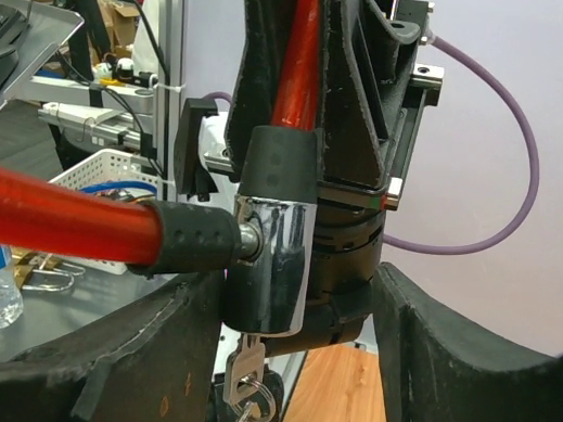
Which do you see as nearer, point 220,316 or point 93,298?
point 220,316

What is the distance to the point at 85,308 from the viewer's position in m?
0.745

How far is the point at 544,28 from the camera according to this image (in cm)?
52.6

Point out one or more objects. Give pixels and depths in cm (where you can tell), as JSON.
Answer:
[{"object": "key", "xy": [240, 372]}, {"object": "lock barrel", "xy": [273, 247], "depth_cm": 13.1}]

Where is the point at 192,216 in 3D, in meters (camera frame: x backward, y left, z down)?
(-0.111, 0.021, 0.001)

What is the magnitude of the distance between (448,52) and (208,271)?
0.545 meters

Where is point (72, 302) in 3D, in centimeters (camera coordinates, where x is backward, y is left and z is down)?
(-75.3, 32.6, 14.3)

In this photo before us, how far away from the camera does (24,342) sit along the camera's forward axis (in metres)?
0.674

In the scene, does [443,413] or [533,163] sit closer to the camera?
[443,413]

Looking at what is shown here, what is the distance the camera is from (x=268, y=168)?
133 mm

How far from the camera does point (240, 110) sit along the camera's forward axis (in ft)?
0.491

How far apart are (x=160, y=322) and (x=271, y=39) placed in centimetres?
8.0

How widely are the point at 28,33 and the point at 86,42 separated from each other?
0.660 m

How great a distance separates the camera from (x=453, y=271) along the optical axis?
705 millimetres

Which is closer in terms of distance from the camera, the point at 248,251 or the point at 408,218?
the point at 248,251

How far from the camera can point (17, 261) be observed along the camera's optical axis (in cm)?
78.5

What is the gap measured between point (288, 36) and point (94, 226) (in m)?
0.075

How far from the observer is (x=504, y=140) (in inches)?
23.45
